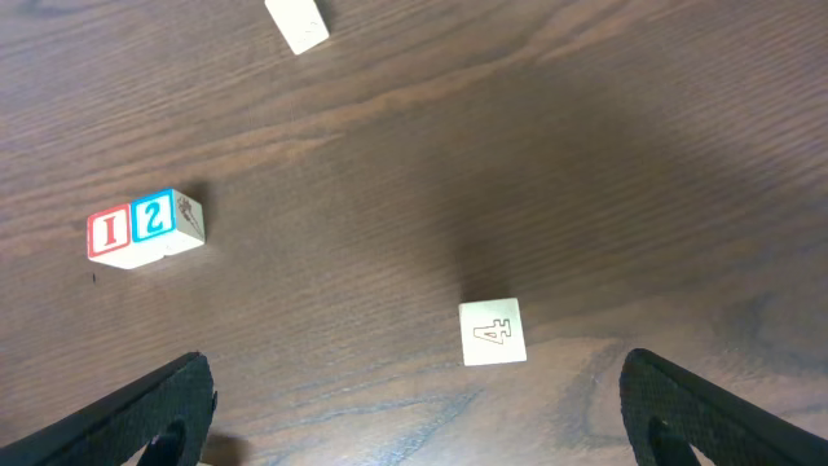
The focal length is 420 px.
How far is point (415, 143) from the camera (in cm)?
27.6
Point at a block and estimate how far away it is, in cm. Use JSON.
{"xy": [489, 317], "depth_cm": 20.6}
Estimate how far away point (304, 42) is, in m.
0.308
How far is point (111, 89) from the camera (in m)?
0.335
